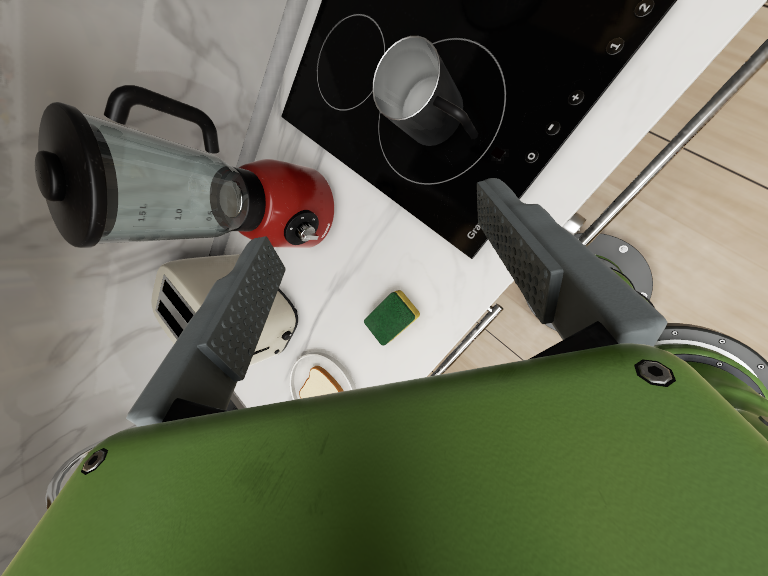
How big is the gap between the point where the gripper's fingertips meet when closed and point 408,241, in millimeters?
380

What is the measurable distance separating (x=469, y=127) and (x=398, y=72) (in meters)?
0.133

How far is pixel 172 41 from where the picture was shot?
0.435 meters

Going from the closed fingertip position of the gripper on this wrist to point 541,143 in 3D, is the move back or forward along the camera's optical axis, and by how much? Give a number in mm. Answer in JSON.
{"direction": "forward", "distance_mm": 249}

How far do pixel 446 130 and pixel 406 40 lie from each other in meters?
0.122

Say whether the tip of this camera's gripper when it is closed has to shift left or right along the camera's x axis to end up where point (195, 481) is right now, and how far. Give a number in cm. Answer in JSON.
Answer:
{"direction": "left", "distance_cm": 2.4}

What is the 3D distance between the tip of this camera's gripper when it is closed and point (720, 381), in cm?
37.2

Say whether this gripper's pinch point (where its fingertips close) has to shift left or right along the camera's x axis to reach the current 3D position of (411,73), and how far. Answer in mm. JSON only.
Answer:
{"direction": "right", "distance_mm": 46}

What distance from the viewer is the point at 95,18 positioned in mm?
368

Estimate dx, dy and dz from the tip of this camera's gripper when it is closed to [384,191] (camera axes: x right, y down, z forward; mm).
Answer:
(7, -148, 374)

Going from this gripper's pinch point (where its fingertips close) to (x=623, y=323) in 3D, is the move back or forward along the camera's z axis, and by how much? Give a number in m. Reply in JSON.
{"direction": "back", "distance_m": 0.084}

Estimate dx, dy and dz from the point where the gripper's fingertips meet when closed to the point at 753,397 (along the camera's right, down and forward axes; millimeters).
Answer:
(336, 127, 109)

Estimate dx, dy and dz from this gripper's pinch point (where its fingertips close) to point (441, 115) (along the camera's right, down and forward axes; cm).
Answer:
(8.4, -20.4, 23.9)

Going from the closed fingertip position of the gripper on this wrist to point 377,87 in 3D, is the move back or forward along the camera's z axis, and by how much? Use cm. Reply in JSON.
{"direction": "forward", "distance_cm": 23.5}

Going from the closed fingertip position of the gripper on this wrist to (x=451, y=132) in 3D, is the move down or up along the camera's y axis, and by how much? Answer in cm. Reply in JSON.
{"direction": "up", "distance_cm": 21.1}

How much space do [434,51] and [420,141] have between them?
0.120 metres

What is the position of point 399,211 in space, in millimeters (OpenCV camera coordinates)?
(28, -140, 515)

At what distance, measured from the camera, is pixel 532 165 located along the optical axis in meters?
0.401

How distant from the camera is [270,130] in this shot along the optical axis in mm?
635

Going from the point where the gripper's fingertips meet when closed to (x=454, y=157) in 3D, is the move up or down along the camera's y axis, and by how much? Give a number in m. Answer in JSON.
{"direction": "up", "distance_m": 0.179}
